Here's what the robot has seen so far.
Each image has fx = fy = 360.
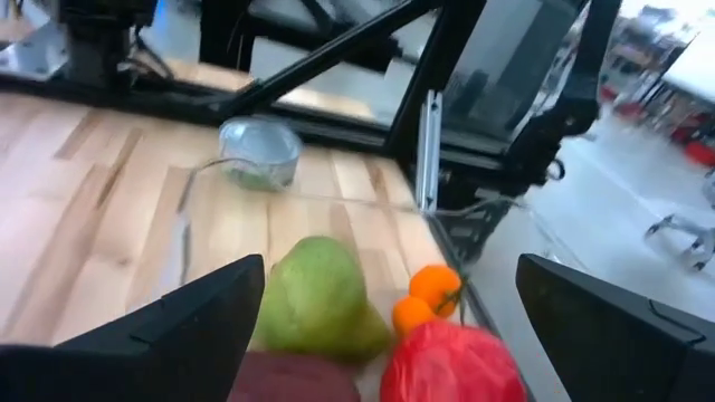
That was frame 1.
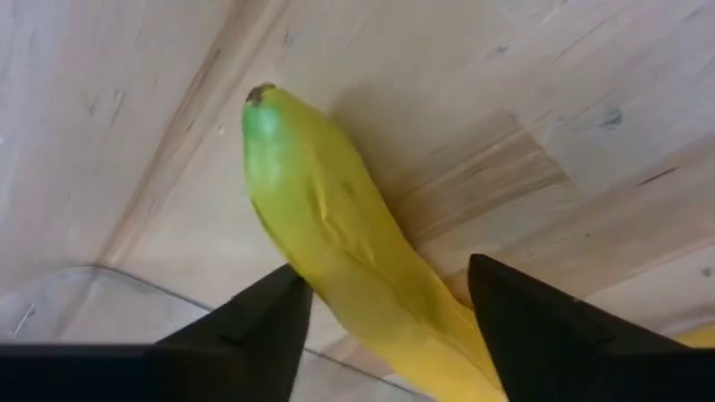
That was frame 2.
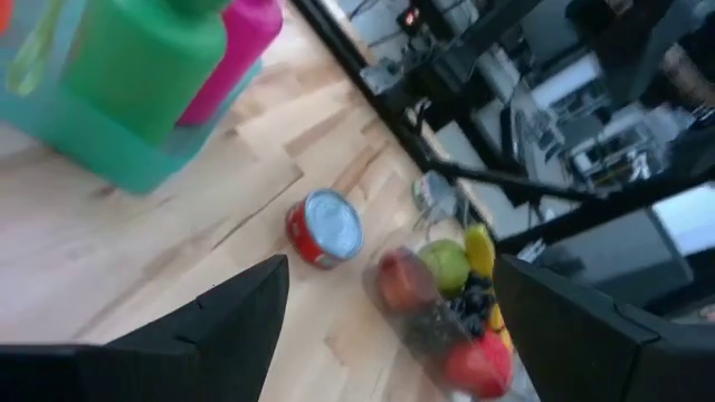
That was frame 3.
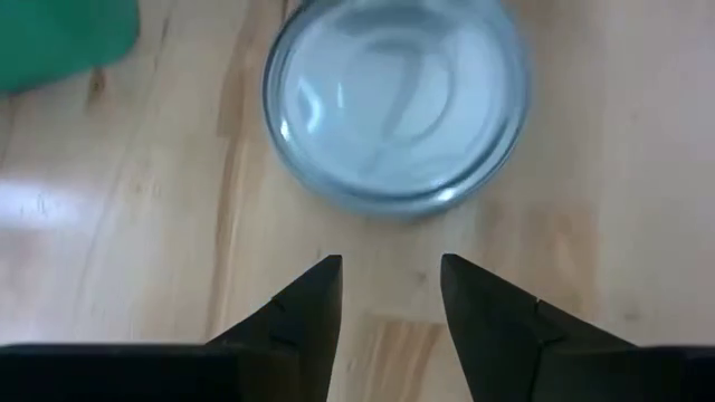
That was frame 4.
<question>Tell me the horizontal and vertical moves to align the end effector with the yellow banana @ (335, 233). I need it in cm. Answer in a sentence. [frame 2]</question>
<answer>Pointing the fingers straight at the yellow banana @ (335, 233) calls for a shift of 1.6 centimetres left and 1.9 centimetres up.</answer>
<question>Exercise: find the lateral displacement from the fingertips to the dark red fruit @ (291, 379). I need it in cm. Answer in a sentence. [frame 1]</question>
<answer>To line the gripper up with the dark red fruit @ (291, 379), it needs to move 4.4 centimetres left.</answer>
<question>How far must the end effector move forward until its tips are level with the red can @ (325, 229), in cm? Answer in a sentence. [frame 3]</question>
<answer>The fingertips would come level with the red can @ (325, 229) after a forward move of 25.0 centimetres.</answer>
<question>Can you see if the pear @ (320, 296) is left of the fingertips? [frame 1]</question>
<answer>Yes.</answer>
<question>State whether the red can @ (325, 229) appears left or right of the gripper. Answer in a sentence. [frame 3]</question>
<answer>In the photo, the red can @ (325, 229) is found to the left of the gripper.</answer>
